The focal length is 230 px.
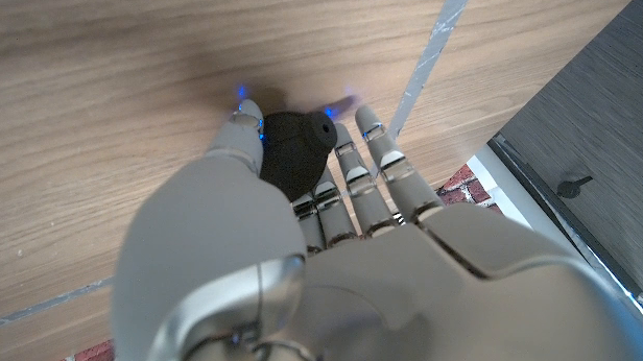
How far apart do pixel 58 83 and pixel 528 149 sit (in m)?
2.013

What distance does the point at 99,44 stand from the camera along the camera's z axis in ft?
0.297

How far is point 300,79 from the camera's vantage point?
14.4cm

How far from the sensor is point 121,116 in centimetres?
11.5

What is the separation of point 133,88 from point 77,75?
1.9 cm

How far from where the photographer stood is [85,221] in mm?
161

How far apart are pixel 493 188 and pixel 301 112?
63.5cm

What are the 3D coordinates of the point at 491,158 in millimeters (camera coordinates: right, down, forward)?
(1207, -144, 1723)

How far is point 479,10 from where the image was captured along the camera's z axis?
0.161m

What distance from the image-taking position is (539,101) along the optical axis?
1.407 m

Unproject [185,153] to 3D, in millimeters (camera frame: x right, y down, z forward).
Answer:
(-91, -16, 151)

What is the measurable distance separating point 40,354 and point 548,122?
2091 millimetres

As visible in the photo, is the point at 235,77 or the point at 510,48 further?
the point at 510,48

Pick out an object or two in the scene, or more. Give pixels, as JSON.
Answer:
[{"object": "bulb", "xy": [295, 151]}]

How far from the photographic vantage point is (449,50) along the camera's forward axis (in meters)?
0.180

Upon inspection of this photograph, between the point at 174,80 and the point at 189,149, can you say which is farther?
the point at 189,149

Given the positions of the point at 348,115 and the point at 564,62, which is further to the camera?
the point at 564,62

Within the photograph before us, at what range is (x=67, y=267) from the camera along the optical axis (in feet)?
0.639
